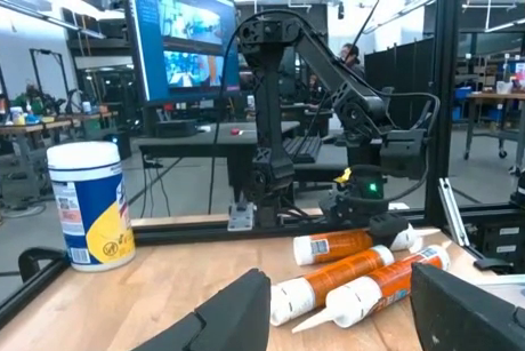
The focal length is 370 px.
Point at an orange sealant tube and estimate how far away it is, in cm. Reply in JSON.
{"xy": [380, 287], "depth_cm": 48.4}
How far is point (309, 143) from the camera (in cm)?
141.1
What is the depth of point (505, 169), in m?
4.808
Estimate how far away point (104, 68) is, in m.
5.175
